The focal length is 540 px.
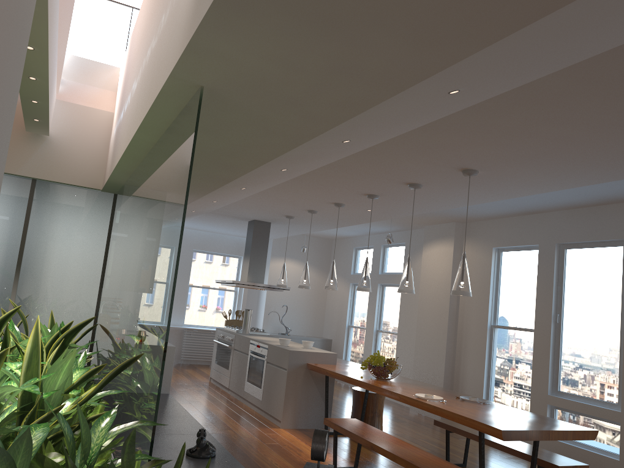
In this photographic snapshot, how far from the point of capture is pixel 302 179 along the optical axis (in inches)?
206

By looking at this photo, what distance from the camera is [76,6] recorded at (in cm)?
688

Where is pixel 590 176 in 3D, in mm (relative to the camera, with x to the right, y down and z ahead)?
(2097, -436, 4086)

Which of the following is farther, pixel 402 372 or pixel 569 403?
pixel 402 372

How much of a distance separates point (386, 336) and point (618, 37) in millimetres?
7385

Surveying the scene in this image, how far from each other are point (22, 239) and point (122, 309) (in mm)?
2204

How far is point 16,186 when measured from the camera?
5291 millimetres

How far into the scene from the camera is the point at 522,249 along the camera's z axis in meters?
6.73

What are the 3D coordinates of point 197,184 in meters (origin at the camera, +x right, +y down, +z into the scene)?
(-1.00, -0.43, 4.73)

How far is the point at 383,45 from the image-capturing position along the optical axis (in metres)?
1.91

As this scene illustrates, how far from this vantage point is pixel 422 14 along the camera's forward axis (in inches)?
66.5

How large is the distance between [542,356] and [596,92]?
4170mm

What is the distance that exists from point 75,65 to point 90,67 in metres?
0.16

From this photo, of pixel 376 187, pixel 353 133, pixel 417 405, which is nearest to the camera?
pixel 353 133

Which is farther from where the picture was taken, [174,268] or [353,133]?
[353,133]

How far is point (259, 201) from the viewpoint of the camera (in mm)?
6680

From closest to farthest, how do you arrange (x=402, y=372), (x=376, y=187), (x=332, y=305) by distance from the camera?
(x=376, y=187), (x=402, y=372), (x=332, y=305)

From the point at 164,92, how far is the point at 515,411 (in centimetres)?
345

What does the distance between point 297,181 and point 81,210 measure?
7.30 ft

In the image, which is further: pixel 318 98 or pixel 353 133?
pixel 353 133

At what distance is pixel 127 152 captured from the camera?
3.87m

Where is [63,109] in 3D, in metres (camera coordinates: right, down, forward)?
(-2.49, -1.25, 5.44)

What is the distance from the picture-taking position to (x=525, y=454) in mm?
4217
